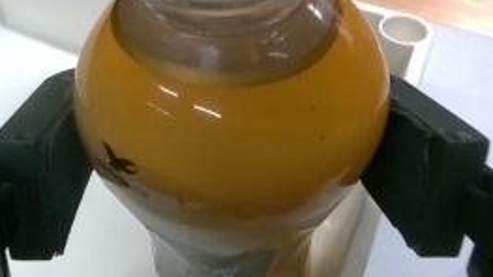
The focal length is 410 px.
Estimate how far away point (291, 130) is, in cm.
6.3
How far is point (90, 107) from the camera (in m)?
0.07
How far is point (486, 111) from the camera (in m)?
0.22
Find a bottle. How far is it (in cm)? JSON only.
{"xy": [233, 79], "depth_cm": 6.4}
